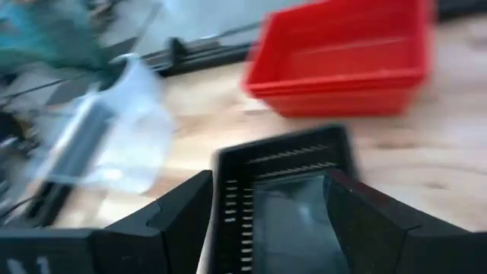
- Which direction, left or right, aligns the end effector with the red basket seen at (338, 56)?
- Right
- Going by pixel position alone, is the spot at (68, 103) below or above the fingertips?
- Above
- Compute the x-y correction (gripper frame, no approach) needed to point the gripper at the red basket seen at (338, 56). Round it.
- Right: 10 centimeters, up: 4 centimeters
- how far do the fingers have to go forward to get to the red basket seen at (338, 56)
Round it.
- 22 centimeters
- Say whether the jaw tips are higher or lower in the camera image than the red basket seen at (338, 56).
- Lower
